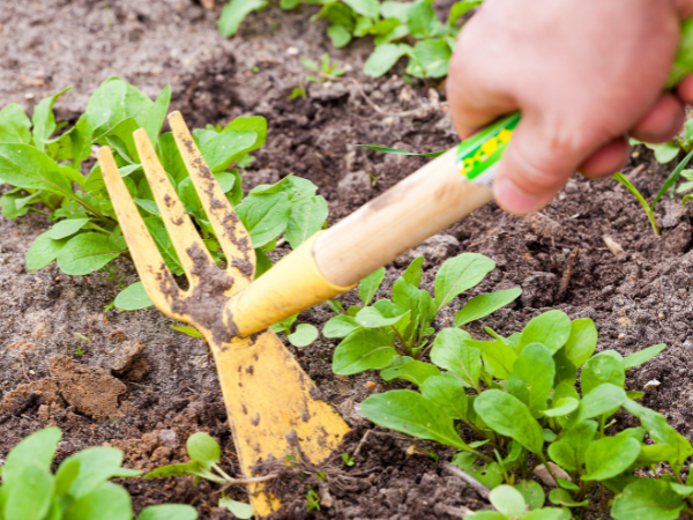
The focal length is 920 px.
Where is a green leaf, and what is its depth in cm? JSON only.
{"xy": [411, 417], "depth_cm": 38.4}
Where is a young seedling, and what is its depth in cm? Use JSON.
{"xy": [408, 318], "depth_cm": 41.9}
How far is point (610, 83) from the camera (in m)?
0.29
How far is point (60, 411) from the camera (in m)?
0.43
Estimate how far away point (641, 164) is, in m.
0.54
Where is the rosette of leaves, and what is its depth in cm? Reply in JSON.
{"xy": [90, 202], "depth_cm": 48.9}
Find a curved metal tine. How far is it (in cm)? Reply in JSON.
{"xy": [216, 207], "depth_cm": 42.3}
